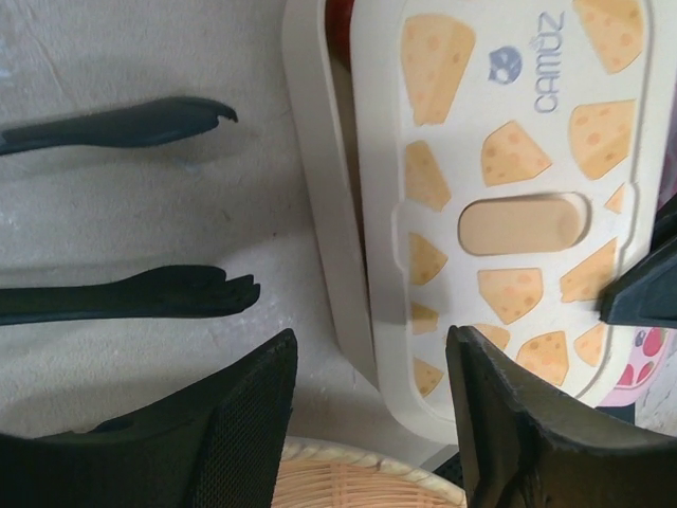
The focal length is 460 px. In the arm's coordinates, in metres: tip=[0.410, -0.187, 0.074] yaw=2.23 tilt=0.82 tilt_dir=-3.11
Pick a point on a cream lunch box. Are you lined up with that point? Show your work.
Cream lunch box: at (314, 191)
Where the gripper would land if it went straight down: (310, 288)
Offset right in the image: about -0.001 m
Offset up in the image: about 0.043 m
Image right, in the arm's axes = (cos(yaw), sin(yaw)) = (cos(2.23), sin(2.23)) = (-0.612, 0.790)
Image up, in the arm's axes = (-sin(yaw), cos(yaw)) = (-0.790, -0.612)
Move = offset right * image right + offset up * image up = -0.001 * (-0.612, 0.790) + 0.043 * (-0.790, -0.612) = (-0.033, -0.027) m
Goal = tip + move = (0.410, -0.187) + (-0.033, -0.027) = (0.377, -0.214) m
Length of the move = sqrt((-0.033)^2 + (-0.027)^2) = 0.043 m
Lined up (within 0.02 m)? 0.043 >= 0.02, so no
